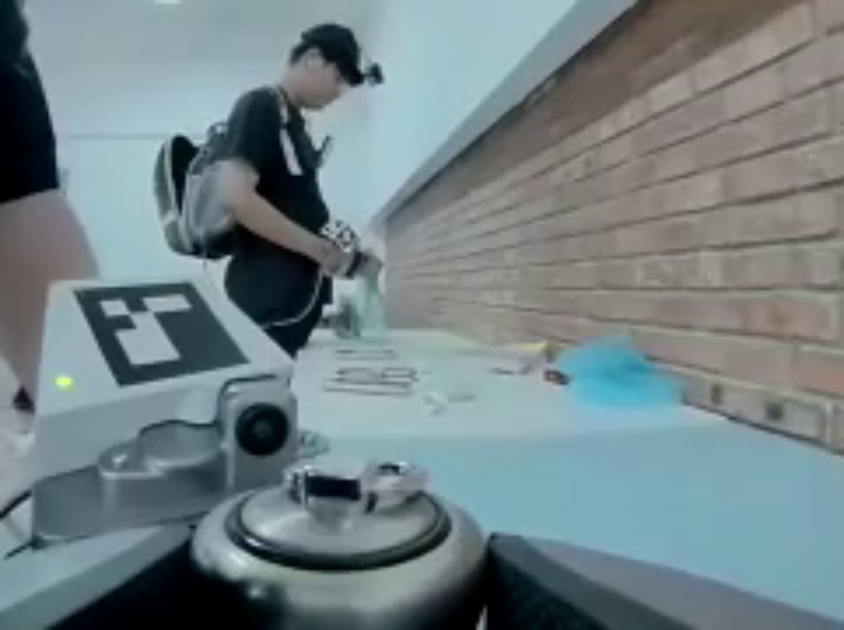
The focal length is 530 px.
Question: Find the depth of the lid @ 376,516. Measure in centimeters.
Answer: ~8.6 cm.

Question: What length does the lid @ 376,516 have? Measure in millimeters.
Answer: ~37 mm.

